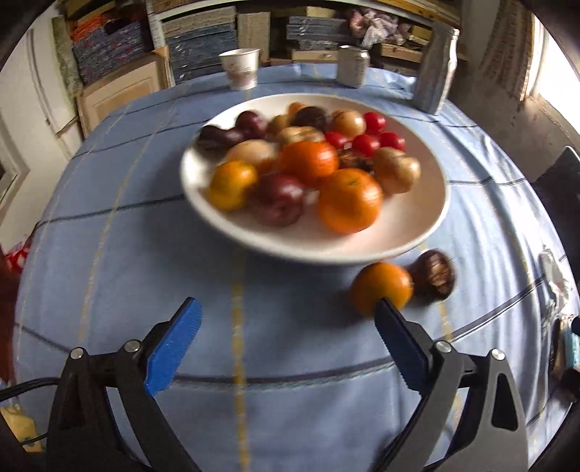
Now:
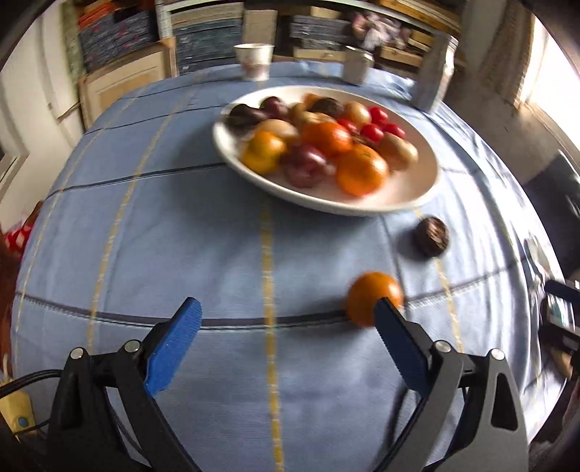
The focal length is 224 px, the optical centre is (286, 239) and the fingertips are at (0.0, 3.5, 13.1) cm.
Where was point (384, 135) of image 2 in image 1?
[380, 148]
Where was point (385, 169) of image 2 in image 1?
[378, 197]
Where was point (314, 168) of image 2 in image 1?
[287, 204]
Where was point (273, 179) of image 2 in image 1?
[239, 220]
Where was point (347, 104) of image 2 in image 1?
[338, 112]
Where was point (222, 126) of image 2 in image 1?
[192, 152]
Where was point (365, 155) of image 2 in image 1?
[351, 184]
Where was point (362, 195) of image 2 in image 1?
[351, 232]
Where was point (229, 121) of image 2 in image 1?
[199, 146]
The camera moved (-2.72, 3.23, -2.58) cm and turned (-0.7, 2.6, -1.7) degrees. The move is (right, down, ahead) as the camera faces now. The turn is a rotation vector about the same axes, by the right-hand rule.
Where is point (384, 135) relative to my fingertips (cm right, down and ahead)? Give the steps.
Match in image 1: (380, 148)
Lens distortion: too large to triangulate
Estimated depth ≈ 20.2 cm
Right of the camera ≈ 10.3 cm
Down from the camera ≈ -11.1 cm
From the fingertips = (right, down, depth) − fingertips = (10.3, -11.1, 20.2) − (0.0, 3.5, 13.1) = (10.3, -14.6, 7.1) cm
Between the fingers? no
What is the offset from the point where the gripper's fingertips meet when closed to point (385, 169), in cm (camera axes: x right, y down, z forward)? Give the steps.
Match in image 1: (378, 197)
Lens distortion: too large to triangulate
Estimated depth ≈ 17.3 cm
Right of the camera ≈ 8.5 cm
Down from the camera ≈ -6.1 cm
From the fingertips = (right, down, depth) − fingertips = (8.5, -6.1, 17.3) − (0.0, 3.5, 13.1) = (8.5, -9.6, 4.2) cm
Between the fingers? no
